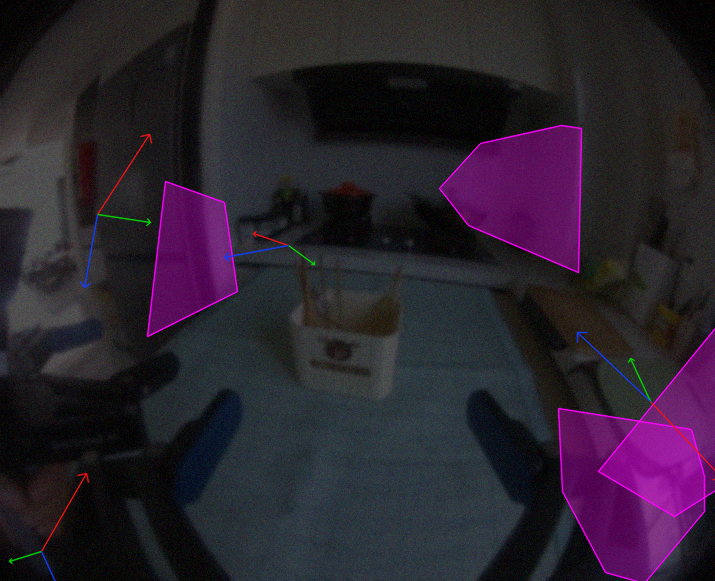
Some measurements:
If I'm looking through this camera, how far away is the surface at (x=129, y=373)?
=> 4.1 inches.
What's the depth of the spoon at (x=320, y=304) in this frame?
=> 18.7 inches.
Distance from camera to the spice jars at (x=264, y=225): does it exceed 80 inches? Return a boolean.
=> False
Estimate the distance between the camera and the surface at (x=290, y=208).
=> 50.7 inches.
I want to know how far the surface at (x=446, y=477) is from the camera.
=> 11.7 inches.
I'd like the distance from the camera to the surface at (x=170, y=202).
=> 33.3 inches.
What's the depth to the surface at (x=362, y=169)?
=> 49.5 inches.
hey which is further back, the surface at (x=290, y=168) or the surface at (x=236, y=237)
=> The surface at (x=290, y=168).
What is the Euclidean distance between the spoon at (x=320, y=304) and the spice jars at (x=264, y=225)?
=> 28.0 inches.
